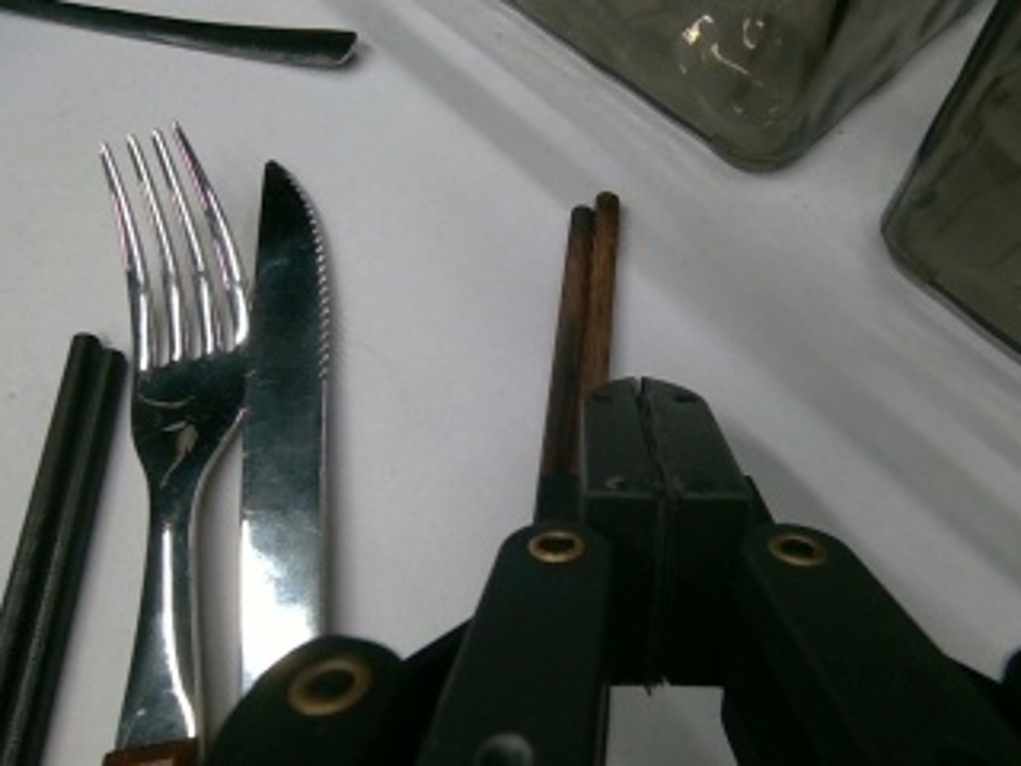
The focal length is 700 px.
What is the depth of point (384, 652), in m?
0.057
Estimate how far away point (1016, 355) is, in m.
0.116
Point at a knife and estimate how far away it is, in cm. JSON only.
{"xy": [282, 518], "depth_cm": 11.2}
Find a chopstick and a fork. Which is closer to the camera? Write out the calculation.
Chopstick: pixel (17, 694), depth ≈ 10.6 cm
Fork: pixel (189, 346), depth ≈ 12.9 cm
Comparison: 10.6 < 12.9
Answer: chopstick
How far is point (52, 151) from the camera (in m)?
0.158
